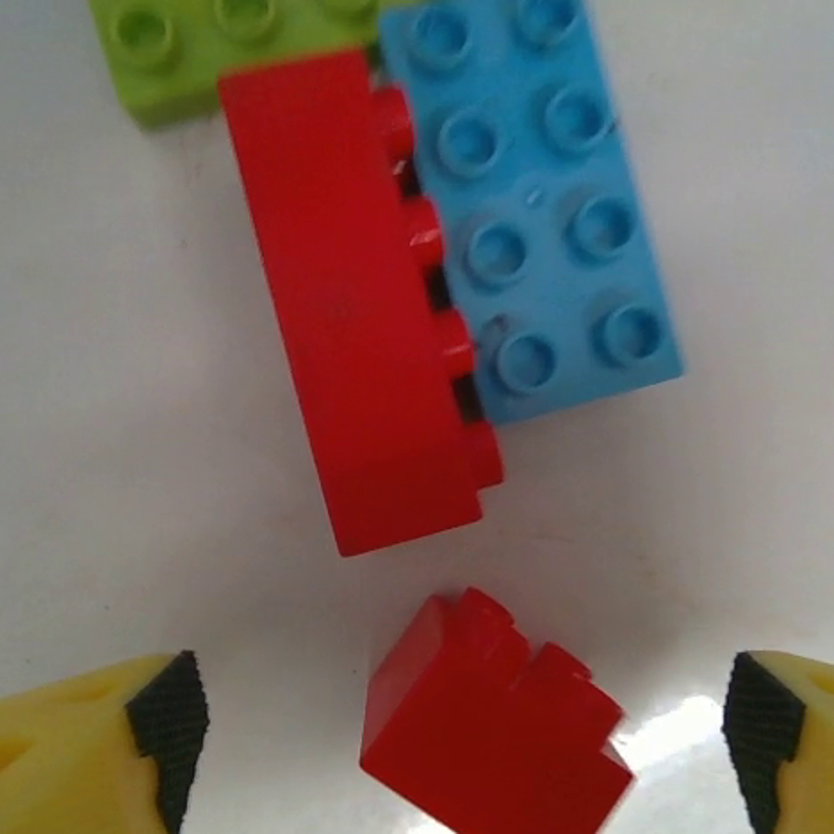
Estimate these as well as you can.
Prompt: I'm trying to figure out the layout here. Is the red lego at (325,141) on the left or the right of the light blue brick at (523,161) in the photo?
Response: left

Prompt: If the gripper has to avoid the light blue brick at (523,161), which way should it move vertically in the image, up or down?
Response: down

Prompt: Quick question: up or down in the image to get the gripper closer to the red lego at (325,141)?
Response: up

